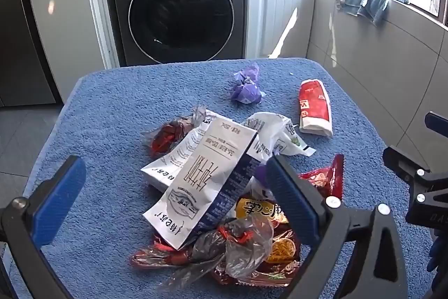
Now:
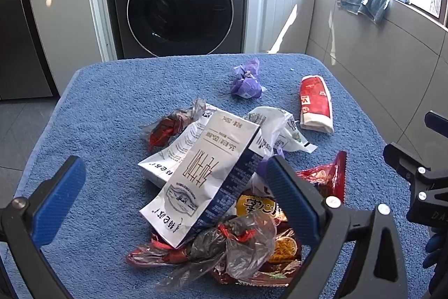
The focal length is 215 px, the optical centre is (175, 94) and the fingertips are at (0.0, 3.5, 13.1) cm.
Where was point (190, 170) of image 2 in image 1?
[190, 175]
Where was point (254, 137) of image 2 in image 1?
[252, 143]
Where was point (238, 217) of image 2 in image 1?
[237, 219]
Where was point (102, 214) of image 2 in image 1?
[106, 218]
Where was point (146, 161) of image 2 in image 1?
[149, 166]
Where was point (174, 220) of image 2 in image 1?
[176, 223]
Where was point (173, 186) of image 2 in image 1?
[174, 190]
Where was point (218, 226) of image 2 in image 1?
[218, 228]
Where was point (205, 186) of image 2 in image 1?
[205, 190]
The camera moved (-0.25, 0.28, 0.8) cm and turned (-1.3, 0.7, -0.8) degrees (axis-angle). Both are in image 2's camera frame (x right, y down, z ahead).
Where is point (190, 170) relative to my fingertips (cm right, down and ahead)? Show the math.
In image 1: (190, 175)
Lens distortion: small
With the camera's turn undone = (190, 175) rotated by (1.3, -0.7, 0.8) degrees = (186, 170)
Shift in x = 186 - 190 = -4 px, too small to triangulate
Depth by eye ≈ 18.6 cm
Right of the camera ≈ 1.3 cm
Down from the camera ≈ 6.9 cm
From the fingertips = (right, down, depth) - fingertips = (1.3, 6.9, 18.6) - (0.0, 3.5, 13.1) = (1.3, 3.4, 5.5) cm
Would closing now pinch that exact spot? no
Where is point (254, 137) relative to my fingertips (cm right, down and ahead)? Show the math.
In image 1: (252, 143)
Lens distortion: small
With the camera's turn undone = (252, 143) rotated by (1.3, -0.7, 0.8) degrees = (248, 139)
Shift in x = 248 - 254 = -6 px, too small to triangulate
Depth by eye ≈ 16.7 cm
Right of the camera ≈ 6.6 cm
Down from the camera ≈ 3.6 cm
From the fingertips = (right, down, depth) - fingertips = (6.6, 3.6, 16.7) - (0.0, 3.5, 13.1) = (6.6, 0.1, 3.6) cm
Would closing now pinch that exact spot? no
